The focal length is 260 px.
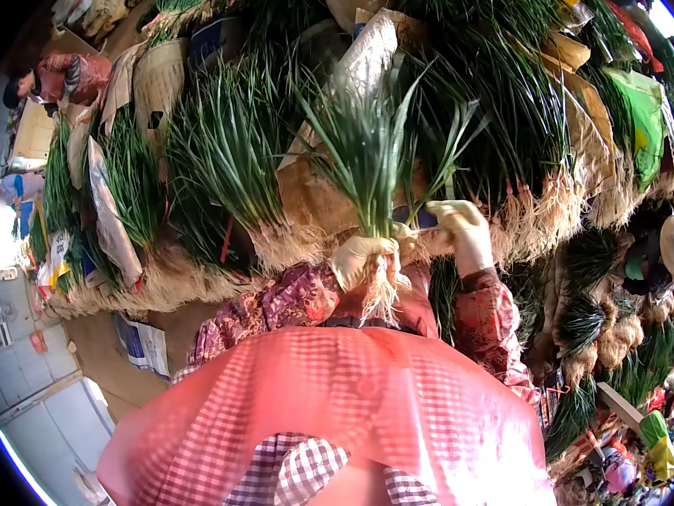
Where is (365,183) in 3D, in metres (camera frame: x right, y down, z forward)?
(0.044, -0.107, 0.386)

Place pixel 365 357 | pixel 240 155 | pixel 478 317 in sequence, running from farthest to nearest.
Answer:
pixel 240 155 → pixel 478 317 → pixel 365 357

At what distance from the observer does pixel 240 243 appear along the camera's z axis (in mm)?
604

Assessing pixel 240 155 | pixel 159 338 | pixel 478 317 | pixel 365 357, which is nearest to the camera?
pixel 365 357

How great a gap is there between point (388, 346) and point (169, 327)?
186.4 centimetres

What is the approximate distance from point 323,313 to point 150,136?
29.55 inches

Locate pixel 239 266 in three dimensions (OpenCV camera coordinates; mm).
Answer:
(-271, 38, 679)

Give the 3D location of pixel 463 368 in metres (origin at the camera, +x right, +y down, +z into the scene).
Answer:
(0.130, 0.120, 0.226)

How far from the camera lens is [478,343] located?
31.7 centimetres

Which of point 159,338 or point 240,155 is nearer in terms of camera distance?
point 240,155

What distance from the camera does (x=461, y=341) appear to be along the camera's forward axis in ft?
1.169

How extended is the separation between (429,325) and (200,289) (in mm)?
761

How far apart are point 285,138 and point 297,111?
0.205 feet

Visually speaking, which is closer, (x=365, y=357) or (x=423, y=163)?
(x=365, y=357)

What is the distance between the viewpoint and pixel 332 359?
0.223 m

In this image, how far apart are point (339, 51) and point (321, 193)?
367mm

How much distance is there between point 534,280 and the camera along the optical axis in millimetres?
1130

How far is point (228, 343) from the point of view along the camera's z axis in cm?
30.4

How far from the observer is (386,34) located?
1.341 feet

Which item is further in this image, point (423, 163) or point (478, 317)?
point (423, 163)

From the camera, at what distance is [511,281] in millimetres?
1065

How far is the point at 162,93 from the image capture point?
0.550 metres

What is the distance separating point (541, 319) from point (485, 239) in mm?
1346
